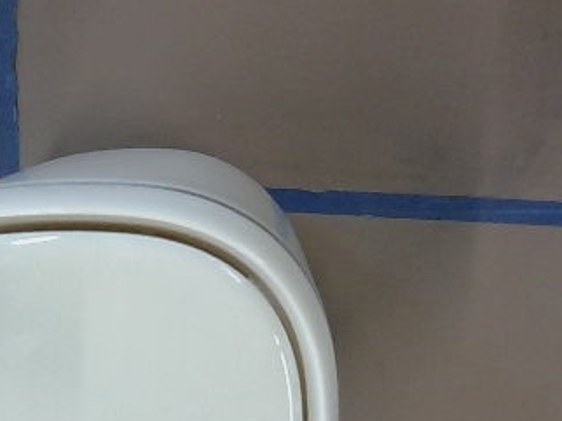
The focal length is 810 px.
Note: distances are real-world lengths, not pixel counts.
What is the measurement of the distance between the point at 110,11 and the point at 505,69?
0.152 metres

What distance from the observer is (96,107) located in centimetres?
31.6

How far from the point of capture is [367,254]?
1.081 feet

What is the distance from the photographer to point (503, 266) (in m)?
0.332

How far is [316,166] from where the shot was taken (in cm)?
32.2

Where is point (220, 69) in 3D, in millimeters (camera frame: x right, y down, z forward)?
(-23, -55, 314)

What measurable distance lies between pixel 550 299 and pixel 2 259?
230 millimetres

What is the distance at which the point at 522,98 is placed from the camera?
0.319 metres

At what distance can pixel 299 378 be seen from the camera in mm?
199

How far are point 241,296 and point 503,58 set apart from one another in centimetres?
17.4

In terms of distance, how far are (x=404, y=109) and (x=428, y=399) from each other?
0.399ft

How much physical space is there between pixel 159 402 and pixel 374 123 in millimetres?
163

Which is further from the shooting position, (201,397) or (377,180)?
(377,180)

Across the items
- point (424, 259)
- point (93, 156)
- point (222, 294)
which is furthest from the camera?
point (424, 259)

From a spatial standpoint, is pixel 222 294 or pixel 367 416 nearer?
pixel 222 294

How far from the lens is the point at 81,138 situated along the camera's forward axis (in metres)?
0.318

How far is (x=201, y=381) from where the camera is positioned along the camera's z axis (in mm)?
194

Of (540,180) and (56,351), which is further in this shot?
(540,180)

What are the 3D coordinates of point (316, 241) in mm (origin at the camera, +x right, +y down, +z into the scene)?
(14, 13, 328)

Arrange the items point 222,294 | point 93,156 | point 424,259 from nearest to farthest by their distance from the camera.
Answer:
point 222,294 → point 93,156 → point 424,259

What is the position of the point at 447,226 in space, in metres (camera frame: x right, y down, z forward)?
(0.066, 0.006, 0.328)

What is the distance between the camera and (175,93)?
0.315m

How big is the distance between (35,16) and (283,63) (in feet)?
0.320
